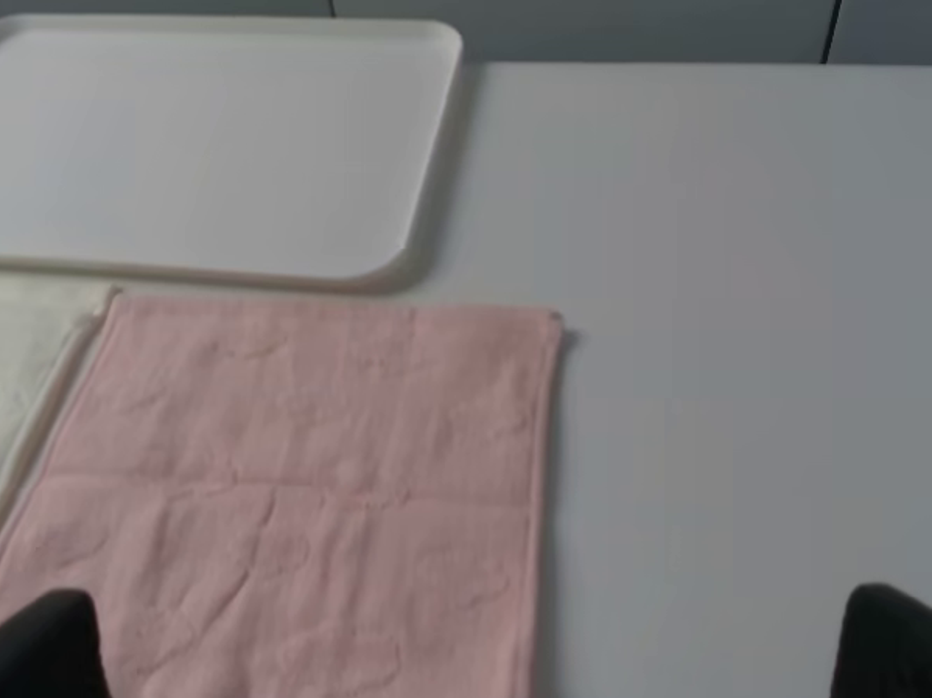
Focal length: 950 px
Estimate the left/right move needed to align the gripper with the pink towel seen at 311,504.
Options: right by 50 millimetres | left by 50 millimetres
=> left by 50 millimetres
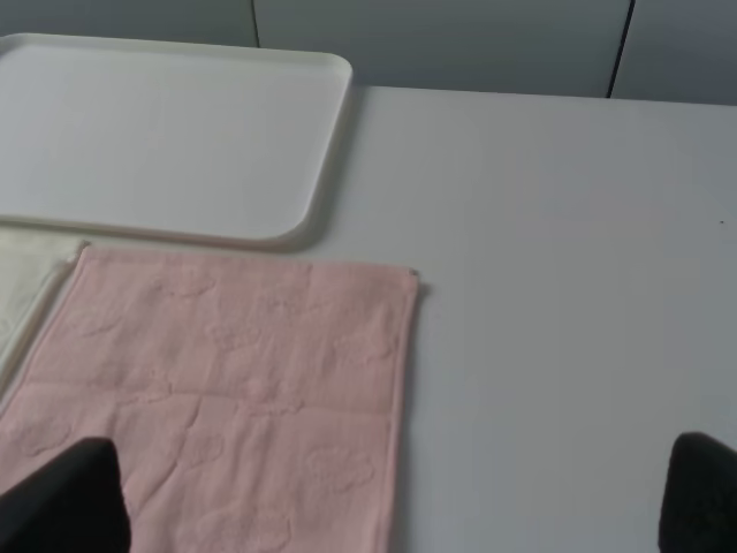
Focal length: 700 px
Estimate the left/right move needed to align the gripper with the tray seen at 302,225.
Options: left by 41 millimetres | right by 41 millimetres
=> left by 41 millimetres
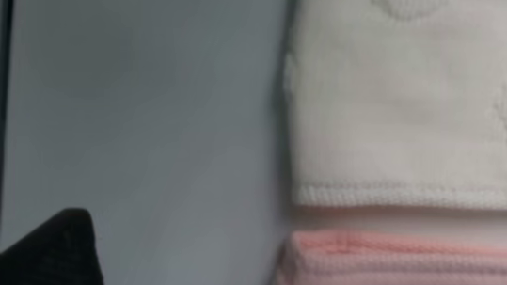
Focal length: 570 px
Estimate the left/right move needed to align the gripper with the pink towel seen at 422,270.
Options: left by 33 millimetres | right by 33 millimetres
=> right by 33 millimetres
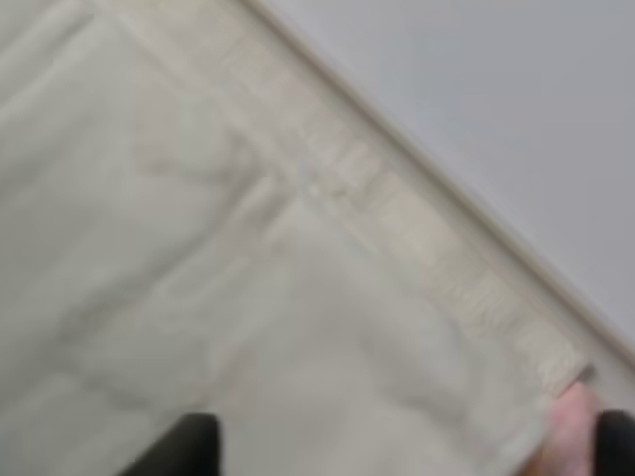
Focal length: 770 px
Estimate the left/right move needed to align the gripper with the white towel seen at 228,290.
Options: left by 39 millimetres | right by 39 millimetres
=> left by 39 millimetres
